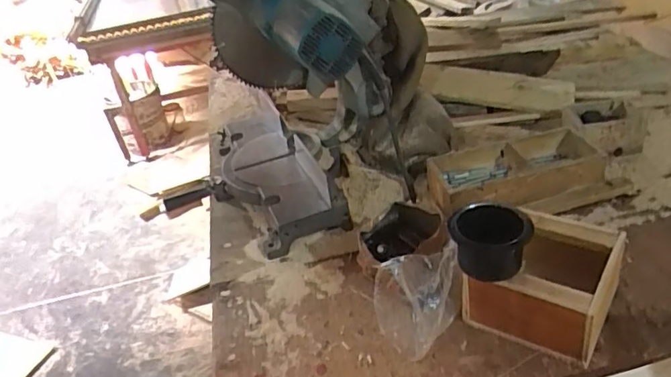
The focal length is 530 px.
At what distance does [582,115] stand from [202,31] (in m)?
1.666

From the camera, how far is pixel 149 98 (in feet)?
8.231

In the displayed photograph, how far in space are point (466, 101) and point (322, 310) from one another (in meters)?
0.516

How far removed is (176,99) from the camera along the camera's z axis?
2.548 metres

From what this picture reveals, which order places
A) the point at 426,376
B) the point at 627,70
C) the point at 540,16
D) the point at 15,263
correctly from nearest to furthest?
1. the point at 426,376
2. the point at 627,70
3. the point at 540,16
4. the point at 15,263

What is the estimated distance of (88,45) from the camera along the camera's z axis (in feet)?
7.356

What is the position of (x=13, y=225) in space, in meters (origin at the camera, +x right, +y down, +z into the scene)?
(-1.349, 0.153, 2.237)

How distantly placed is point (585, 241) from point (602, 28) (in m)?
0.801

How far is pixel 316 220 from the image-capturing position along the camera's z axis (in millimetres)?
899

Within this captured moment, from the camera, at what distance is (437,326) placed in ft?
2.320

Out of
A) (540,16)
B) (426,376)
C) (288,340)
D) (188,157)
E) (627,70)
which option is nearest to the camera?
(426,376)

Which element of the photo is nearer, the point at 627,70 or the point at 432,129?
the point at 432,129

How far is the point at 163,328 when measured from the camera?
1750mm

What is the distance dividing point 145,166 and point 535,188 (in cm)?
203.0

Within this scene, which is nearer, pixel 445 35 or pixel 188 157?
pixel 445 35

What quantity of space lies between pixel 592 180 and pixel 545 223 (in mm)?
199

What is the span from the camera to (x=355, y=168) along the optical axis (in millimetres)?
1024

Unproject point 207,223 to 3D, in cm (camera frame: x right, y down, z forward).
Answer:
(-49.0, 13.2, 204.0)

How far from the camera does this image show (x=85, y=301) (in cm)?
190.4

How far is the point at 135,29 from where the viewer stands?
225.2cm

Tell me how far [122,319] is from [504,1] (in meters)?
1.665

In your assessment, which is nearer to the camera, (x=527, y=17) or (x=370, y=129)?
(x=370, y=129)

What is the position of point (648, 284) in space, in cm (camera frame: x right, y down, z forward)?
(42.6, 13.0, 72.7)
